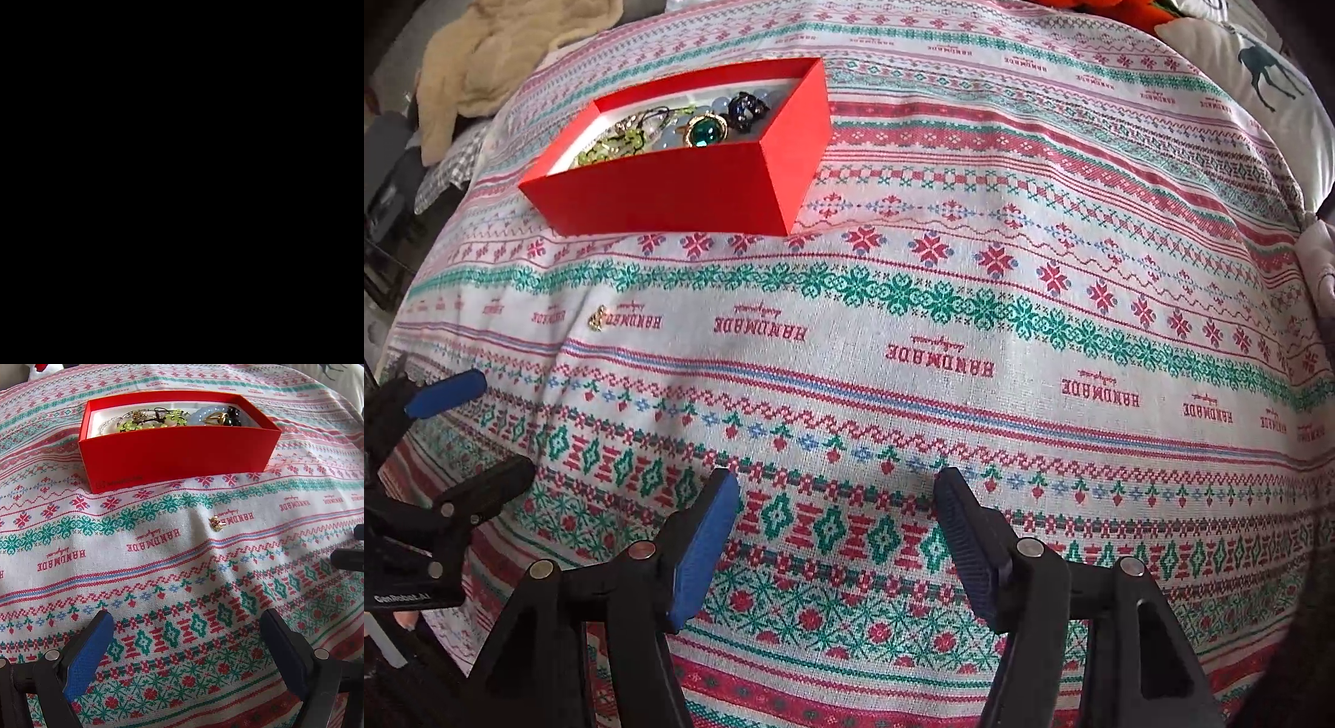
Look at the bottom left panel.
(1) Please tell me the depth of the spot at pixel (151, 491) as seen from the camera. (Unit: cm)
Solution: 17.3 cm
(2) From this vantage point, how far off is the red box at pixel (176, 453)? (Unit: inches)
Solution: 6.3 in
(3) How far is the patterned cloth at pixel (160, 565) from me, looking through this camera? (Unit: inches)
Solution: 5.5 in
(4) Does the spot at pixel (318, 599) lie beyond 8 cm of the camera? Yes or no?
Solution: Yes
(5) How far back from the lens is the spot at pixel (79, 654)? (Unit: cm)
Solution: 7.2 cm
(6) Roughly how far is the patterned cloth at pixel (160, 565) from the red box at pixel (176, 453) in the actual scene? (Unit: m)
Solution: 0.093 m
